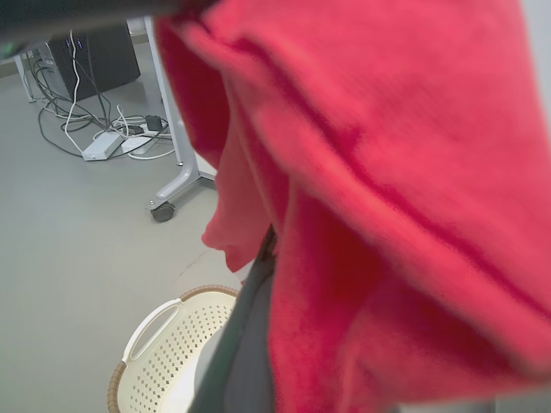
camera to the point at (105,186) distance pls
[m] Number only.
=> 0.994
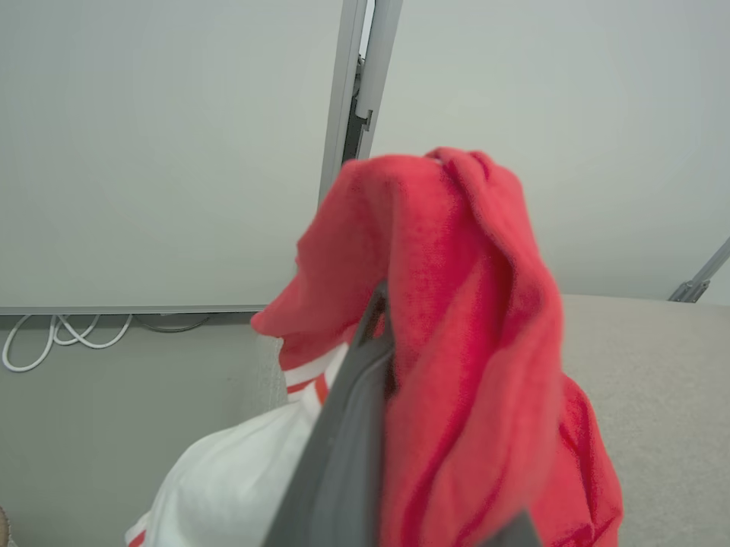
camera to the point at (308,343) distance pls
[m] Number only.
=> 0.155
